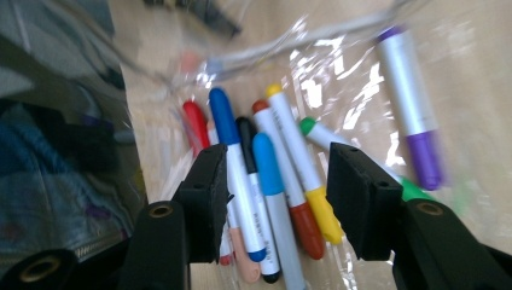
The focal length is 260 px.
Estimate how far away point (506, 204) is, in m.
0.216
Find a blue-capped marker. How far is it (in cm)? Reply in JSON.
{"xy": [239, 185], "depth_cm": 20.4}
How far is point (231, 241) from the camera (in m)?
0.210
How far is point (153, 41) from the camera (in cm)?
22.7
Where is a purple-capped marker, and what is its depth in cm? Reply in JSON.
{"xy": [395, 46], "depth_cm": 21.5}
